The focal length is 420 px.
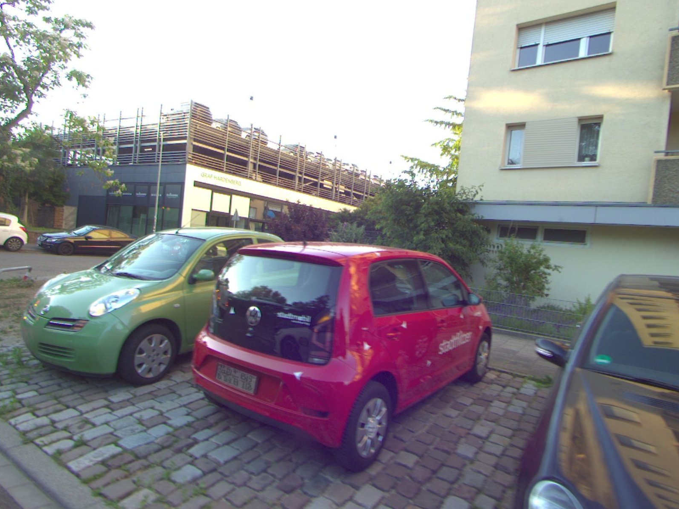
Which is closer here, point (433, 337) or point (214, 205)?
point (433, 337)

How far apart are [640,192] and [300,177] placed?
35403 millimetres

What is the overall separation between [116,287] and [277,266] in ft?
6.93

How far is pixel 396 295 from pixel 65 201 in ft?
113

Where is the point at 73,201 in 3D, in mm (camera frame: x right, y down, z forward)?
(-22219, -4242, 35032)

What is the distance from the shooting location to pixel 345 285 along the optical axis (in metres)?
2.76

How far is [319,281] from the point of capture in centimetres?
305

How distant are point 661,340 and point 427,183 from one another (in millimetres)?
8453

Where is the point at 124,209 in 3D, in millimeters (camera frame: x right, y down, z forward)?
(-18474, -3687, 35992)

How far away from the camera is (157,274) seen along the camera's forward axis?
15.0ft

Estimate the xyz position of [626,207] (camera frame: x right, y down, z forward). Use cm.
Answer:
(671, -106, 985)

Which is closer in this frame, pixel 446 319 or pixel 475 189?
pixel 446 319

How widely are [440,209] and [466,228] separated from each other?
33.4 inches

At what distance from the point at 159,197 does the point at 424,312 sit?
2890 cm

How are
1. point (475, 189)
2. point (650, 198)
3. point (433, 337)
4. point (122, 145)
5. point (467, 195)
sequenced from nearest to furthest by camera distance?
point (433, 337)
point (650, 198)
point (467, 195)
point (475, 189)
point (122, 145)

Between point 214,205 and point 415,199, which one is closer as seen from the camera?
point 415,199

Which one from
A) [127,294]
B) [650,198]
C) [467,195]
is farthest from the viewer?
[467,195]

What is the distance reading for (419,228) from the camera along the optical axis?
11532 mm

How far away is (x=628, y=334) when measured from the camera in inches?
133

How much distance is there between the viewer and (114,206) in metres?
36.3

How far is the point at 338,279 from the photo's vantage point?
9.18ft

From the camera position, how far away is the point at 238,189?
3093cm

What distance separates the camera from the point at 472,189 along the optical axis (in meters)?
12.8
